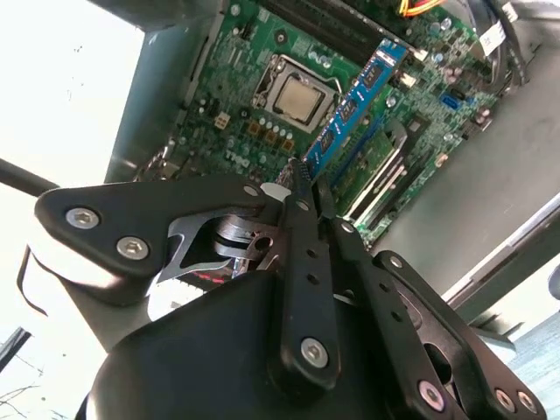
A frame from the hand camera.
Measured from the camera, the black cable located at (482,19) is 8.5 inches away.
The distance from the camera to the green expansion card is 12.4 inches.
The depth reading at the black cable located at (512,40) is 9.2 inches.
